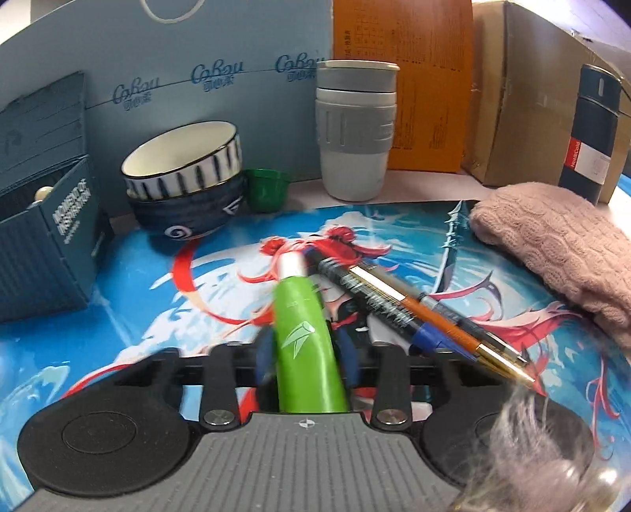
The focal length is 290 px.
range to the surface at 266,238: 25.1 cm.
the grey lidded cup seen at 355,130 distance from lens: 24.9 cm.
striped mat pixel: No striped mat in view.
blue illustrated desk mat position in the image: 158,315
